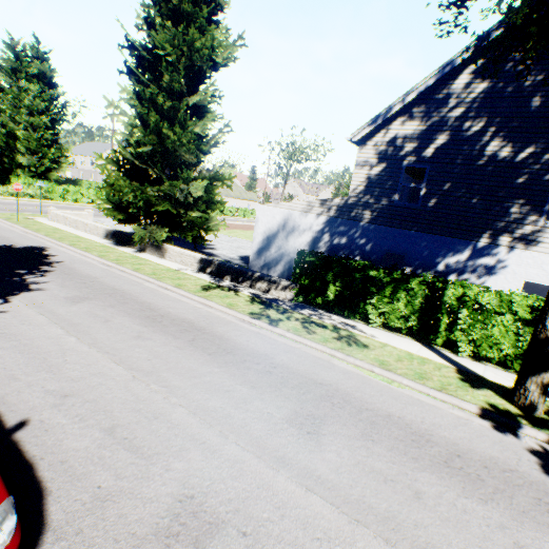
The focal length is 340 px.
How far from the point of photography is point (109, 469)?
4.39m

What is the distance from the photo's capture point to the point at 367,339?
10324 mm

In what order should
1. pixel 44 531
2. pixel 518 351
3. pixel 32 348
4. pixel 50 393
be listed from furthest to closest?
1. pixel 518 351
2. pixel 32 348
3. pixel 50 393
4. pixel 44 531

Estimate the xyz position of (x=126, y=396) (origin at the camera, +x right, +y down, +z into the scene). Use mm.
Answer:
(-2616, 2185, 5962)

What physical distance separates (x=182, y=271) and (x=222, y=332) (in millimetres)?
6730

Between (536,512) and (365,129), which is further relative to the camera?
(365,129)

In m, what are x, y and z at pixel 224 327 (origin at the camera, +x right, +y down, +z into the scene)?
(-1.44, 1.57, 9.88)

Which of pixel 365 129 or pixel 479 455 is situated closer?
pixel 479 455

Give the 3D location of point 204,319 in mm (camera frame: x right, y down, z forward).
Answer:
(-2097, 1396, 10213)

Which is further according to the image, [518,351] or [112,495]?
[518,351]

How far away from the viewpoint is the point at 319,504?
170 inches

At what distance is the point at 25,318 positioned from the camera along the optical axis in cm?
842

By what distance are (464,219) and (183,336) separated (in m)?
10.9

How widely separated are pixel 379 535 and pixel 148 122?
17.5 m

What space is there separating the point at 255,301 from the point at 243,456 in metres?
7.69

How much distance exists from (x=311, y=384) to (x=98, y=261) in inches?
472

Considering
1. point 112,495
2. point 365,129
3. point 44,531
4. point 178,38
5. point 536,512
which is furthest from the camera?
point 178,38

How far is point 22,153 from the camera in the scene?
4710 centimetres

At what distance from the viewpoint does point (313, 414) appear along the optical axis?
20.5 ft

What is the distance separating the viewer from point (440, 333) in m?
10.8

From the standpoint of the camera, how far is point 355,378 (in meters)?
7.94

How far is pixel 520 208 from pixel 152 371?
12.8 meters

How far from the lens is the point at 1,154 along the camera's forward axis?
47.1 meters
